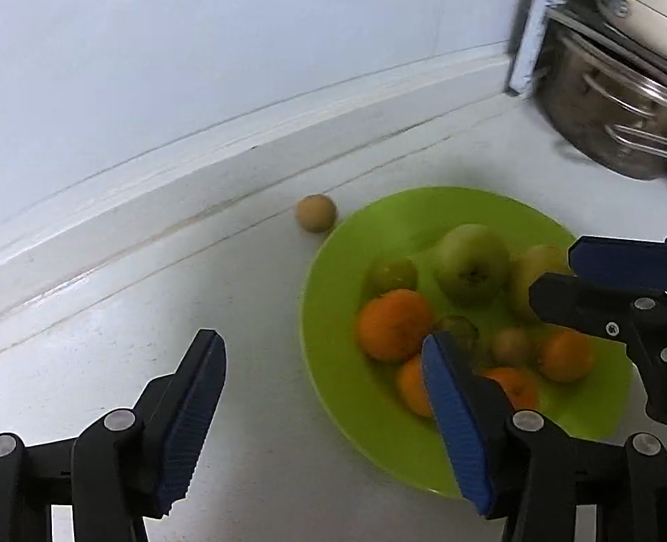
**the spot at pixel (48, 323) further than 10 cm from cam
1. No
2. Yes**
2. Yes

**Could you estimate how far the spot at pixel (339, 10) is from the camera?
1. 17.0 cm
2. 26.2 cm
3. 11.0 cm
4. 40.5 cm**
2. 26.2 cm

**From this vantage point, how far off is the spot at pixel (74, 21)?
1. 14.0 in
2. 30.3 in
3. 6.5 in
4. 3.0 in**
3. 6.5 in

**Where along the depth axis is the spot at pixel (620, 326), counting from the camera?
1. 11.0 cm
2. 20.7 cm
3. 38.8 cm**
1. 11.0 cm

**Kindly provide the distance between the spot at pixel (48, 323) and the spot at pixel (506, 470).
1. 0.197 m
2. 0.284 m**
2. 0.284 m

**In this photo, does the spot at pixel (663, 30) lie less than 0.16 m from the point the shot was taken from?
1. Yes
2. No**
2. No

